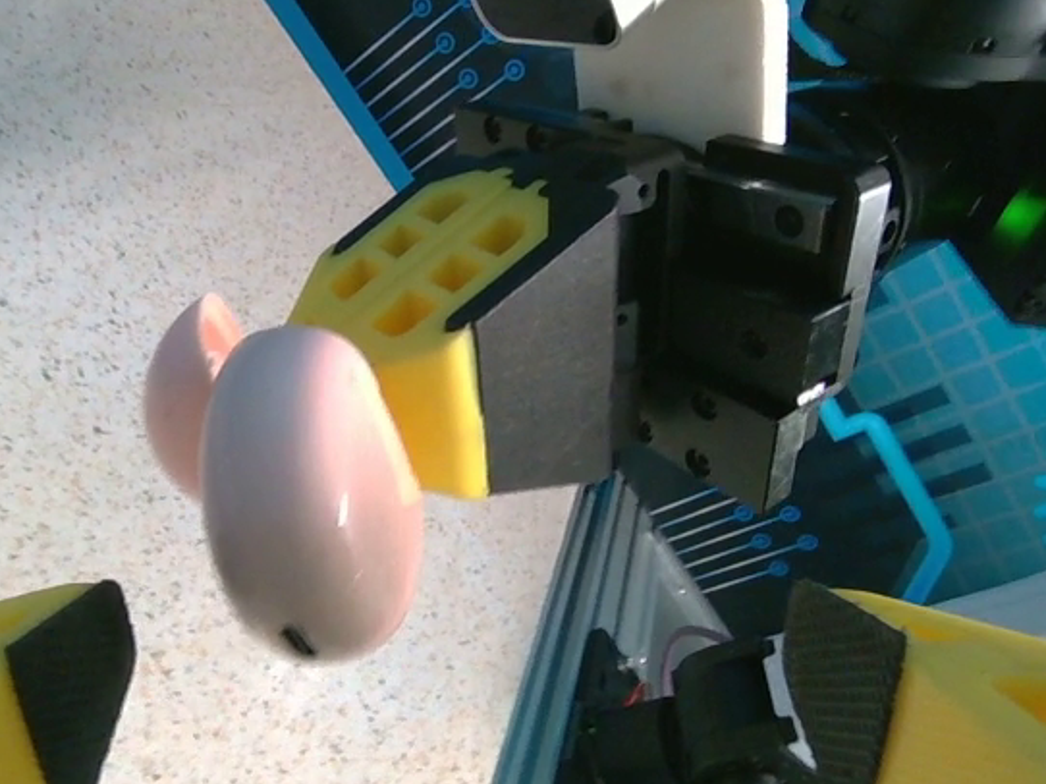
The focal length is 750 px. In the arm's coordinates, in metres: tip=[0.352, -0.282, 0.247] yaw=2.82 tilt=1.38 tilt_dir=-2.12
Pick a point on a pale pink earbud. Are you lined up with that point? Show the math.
Pale pink earbud: at (313, 497)
Spot straight below the gripper: (387, 653)
Offset right in the picture ~ -0.022 m
Offset up in the picture ~ 0.009 m
Picture right, in the arm's axes = (cos(yaw), sin(yaw)) = (cos(2.82), sin(2.82)) = (-0.949, 0.316)
Picture up, in the arm's axes = (-sin(yaw), cos(yaw)) = (-0.316, -0.949)
Move = offset right * picture right + offset up * picture up = -0.022 * (-0.949, 0.316) + 0.009 * (-0.316, -0.949) = (0.018, -0.015) m
New position = tip + move = (0.352, -0.282) + (0.018, -0.015) = (0.370, -0.297) m
Length of the move = sqrt(0.018**2 + (-0.015)**2) = 0.023 m
Lined up (within 0.02 m)? 0.023 >= 0.02, so no
